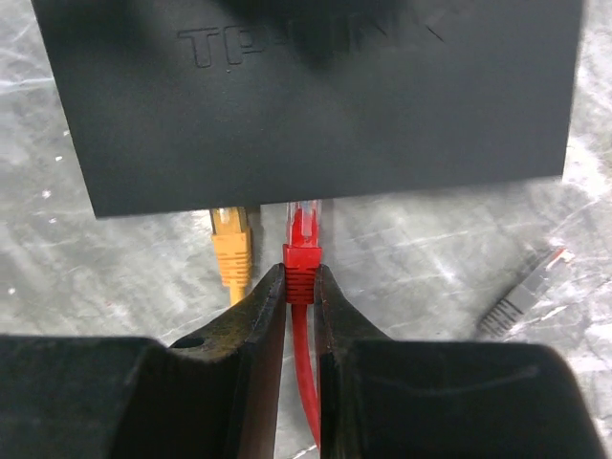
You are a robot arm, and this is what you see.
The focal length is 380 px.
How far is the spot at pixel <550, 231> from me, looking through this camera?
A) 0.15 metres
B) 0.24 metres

A) 0.15 metres

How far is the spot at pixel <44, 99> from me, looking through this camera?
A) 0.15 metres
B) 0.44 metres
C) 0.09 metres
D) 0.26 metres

A) 0.15 metres

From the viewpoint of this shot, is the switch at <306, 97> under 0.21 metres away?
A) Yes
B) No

A) Yes

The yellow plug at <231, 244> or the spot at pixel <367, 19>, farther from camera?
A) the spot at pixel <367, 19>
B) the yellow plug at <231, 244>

B) the yellow plug at <231, 244>

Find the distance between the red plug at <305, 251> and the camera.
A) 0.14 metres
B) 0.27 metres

A) 0.14 metres

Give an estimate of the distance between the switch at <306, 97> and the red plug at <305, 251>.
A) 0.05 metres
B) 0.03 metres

A) 0.05 metres

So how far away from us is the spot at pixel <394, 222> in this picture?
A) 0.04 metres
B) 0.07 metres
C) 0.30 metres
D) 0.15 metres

D) 0.15 metres

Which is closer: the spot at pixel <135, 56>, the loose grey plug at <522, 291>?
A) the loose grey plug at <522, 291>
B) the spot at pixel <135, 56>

B) the spot at pixel <135, 56>

